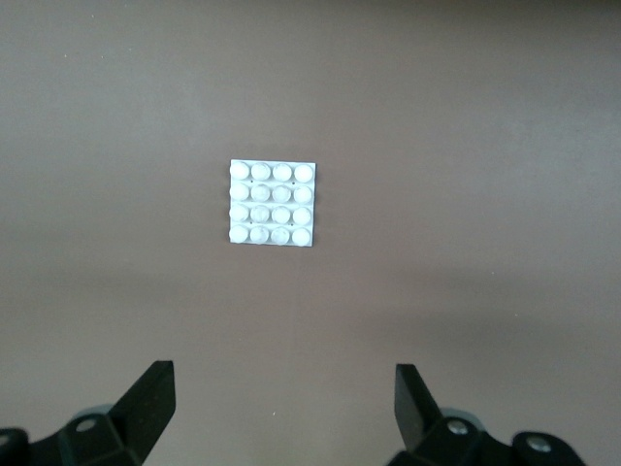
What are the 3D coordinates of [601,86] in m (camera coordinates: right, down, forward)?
(0.412, -0.211, 0.532)

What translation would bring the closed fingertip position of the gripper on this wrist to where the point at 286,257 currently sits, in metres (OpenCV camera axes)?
(-0.031, -0.023, 0.429)

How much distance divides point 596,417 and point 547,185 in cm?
39.3

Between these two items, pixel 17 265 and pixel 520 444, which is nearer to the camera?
pixel 520 444

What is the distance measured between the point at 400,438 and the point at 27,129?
2.563 feet

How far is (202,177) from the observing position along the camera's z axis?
579mm

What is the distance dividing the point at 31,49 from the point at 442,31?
23.91 inches

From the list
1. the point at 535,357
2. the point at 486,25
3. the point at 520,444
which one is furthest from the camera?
the point at 535,357

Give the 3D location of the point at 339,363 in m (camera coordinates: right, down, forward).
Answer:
(0.043, 0.212, 0.616)

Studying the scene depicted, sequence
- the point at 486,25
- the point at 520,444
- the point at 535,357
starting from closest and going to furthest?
the point at 520,444 < the point at 486,25 < the point at 535,357

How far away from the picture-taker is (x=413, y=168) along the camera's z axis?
0.56 meters

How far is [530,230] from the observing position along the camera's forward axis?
56.8cm

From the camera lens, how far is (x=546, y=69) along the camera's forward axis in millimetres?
532

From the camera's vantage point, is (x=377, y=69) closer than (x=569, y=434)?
Yes

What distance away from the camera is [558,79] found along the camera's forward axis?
53.3 cm

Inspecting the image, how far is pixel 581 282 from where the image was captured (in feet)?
1.89

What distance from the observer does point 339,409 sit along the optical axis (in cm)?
62.8

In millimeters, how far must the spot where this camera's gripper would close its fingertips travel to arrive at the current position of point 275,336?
465

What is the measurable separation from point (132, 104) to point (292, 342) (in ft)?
1.47

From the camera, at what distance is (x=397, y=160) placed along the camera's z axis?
561 millimetres

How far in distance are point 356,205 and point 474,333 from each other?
28.0 centimetres

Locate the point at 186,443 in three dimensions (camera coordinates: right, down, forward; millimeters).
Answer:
(-221, 365, 651)

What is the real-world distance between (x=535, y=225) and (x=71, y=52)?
2.447 ft

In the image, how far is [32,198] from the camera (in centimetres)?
59.4

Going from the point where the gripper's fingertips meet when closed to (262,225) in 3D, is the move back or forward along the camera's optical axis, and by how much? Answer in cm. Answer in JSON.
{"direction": "forward", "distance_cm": 41.6}

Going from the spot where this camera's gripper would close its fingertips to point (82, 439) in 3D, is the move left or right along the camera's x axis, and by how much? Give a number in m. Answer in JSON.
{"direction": "left", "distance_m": 0.051}

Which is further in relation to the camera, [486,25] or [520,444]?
[486,25]
